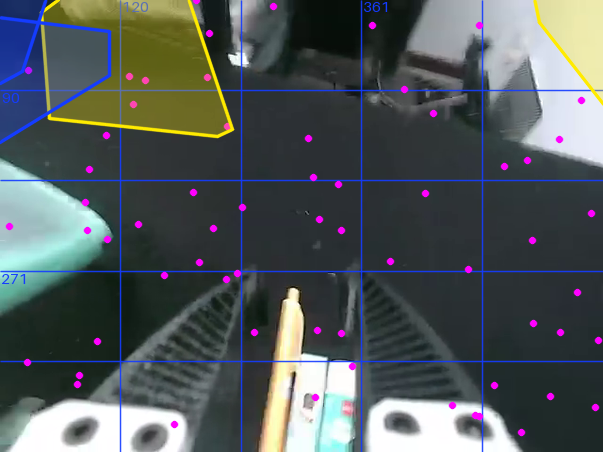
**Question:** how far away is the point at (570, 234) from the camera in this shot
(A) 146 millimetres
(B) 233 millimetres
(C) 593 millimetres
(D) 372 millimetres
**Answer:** (D)

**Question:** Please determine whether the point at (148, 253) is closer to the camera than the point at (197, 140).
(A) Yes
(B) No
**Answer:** (A)

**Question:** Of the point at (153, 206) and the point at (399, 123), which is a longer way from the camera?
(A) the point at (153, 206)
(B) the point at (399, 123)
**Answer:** (B)

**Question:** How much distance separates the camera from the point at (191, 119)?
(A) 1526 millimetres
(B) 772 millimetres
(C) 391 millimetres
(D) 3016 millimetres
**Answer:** (C)

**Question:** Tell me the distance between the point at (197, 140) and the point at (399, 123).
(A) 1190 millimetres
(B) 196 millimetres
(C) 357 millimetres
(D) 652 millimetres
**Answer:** (B)

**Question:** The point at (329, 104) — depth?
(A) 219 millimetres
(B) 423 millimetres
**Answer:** (B)

